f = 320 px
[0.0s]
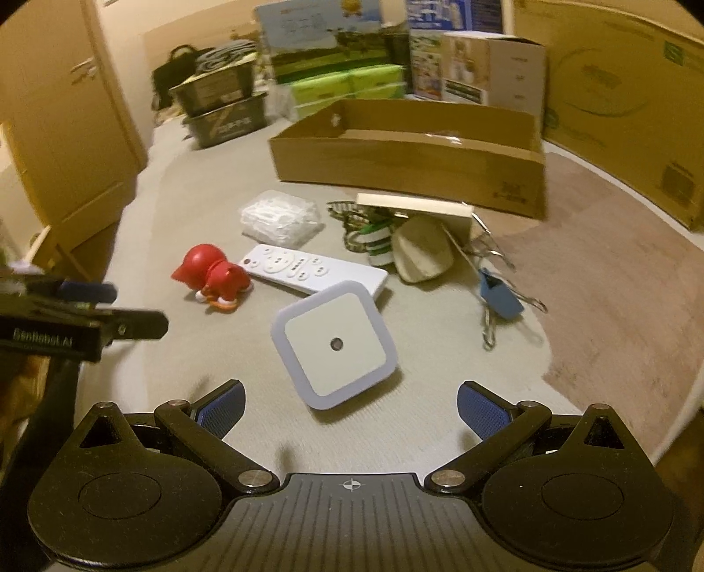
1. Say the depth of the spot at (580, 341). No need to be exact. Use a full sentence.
The scene depth at the spot at (580, 341) is 0.20 m.
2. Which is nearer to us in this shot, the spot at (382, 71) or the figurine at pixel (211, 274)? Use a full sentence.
Looking at the spot at (382, 71) and the figurine at pixel (211, 274), what sits nearer the lens is the figurine at pixel (211, 274).
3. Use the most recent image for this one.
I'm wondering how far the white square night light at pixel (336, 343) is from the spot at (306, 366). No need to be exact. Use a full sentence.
The vector from the spot at (306, 366) to the white square night light at pixel (336, 343) has a length of 0.02 m.
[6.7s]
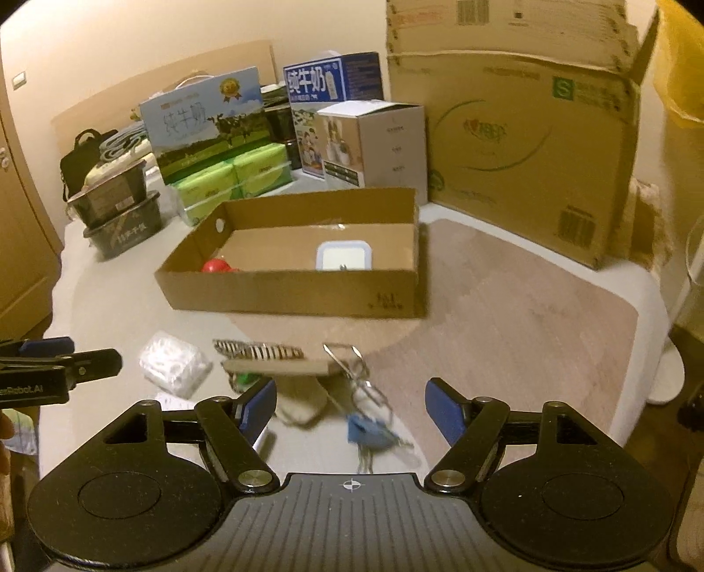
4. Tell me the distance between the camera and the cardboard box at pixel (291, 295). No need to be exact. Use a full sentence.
The scene depth at the cardboard box at pixel (291, 295) is 0.36 m.
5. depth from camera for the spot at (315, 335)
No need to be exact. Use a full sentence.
The z-distance from the camera to the spot at (315, 335) is 0.35 m.
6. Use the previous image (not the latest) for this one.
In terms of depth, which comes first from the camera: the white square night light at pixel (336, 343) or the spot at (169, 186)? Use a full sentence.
Out of the white square night light at pixel (336, 343) and the spot at (169, 186), closest to the camera is the white square night light at pixel (336, 343).
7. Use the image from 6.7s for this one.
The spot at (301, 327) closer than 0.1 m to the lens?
no
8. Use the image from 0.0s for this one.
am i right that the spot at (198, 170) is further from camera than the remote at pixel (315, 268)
yes
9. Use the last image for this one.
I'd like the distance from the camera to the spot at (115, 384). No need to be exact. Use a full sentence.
The spot at (115, 384) is at a depth of 0.32 m.
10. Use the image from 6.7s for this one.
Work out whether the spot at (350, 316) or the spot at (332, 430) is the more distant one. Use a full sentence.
Of the spot at (350, 316) and the spot at (332, 430), the one sitting further away is the spot at (350, 316).
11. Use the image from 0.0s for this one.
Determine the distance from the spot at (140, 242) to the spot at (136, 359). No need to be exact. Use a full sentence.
The real-world distance between the spot at (140, 242) and the spot at (136, 359) is approximately 0.22 m.
